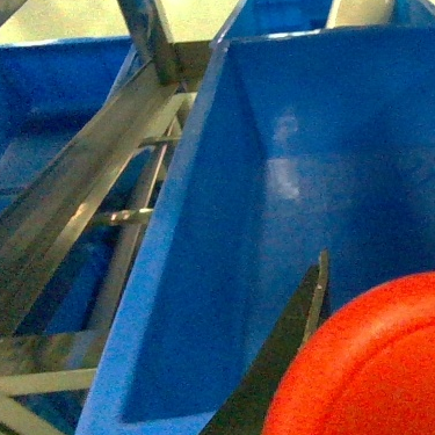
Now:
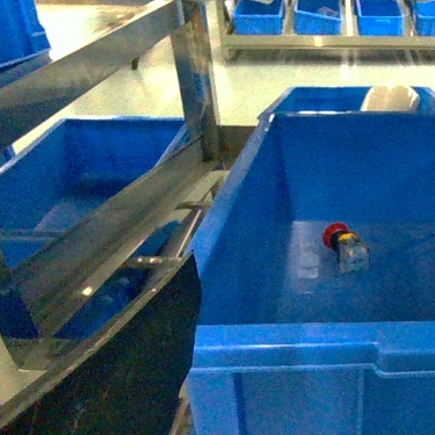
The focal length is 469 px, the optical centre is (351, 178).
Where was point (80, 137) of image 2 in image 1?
[17, 68]
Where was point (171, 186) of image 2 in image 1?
[130, 120]
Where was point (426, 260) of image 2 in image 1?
[417, 195]
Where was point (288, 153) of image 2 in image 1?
[252, 86]
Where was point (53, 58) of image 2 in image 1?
out of view
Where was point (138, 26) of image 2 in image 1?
out of view
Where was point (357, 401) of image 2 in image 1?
out of view
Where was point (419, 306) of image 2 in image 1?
[413, 253]
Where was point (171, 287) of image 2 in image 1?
on the gripper
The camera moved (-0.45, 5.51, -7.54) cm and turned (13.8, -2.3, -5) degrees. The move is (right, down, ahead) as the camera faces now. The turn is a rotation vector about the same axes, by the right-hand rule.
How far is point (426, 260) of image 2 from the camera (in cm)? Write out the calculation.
Match in image 1: (417, 195)
Lens distortion: small
Without the rotation = (417, 195) rotated by (-13.8, 2.3, 5) degrees = (433, 319)
Shift in y = 319 - 260 = 59 px
Pixels from centre = 319 - 178 = 141 px
Depth = (focal length · move down - pixels from centre · move ahead) / shift = (469 · 5.51 - 141 · (-7.54)) / 59 = (2584.19 - (-1063.14)) / 59 = 3647.33 / 59 = 61.8 cm
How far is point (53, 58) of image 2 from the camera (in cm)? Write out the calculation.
Match in image 1: out of view, so can't triangulate
Estimated depth ≈ 59.1 cm
